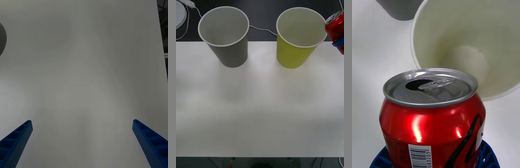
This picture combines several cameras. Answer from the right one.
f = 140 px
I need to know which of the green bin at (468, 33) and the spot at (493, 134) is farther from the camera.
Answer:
spot at (493, 134)
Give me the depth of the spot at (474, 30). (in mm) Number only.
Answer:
363
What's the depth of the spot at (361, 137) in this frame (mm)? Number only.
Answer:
458
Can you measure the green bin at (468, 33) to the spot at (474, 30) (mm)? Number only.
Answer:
20
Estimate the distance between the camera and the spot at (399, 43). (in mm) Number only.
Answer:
511
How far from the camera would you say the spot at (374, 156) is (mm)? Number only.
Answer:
442
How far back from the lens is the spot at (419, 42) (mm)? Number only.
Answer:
270
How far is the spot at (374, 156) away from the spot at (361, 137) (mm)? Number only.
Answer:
77
